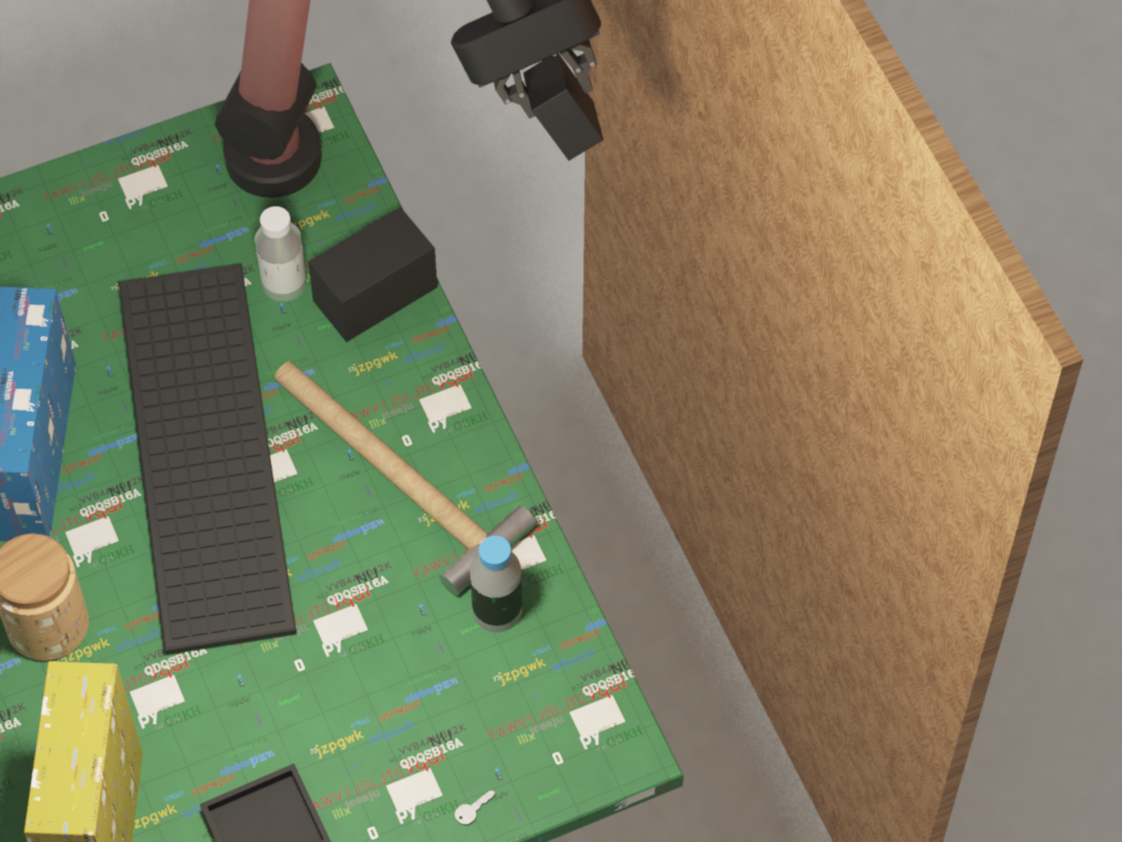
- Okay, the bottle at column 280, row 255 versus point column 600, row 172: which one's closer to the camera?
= bottle at column 280, row 255
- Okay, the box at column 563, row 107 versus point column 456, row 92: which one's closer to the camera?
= box at column 563, row 107
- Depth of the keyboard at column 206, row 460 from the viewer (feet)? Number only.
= 10.1
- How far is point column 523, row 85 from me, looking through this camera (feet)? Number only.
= 9.7
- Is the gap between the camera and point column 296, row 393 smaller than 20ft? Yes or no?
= yes
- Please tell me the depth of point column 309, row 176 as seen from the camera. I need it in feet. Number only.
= 10.6
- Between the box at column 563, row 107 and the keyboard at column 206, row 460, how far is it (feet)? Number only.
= 1.7
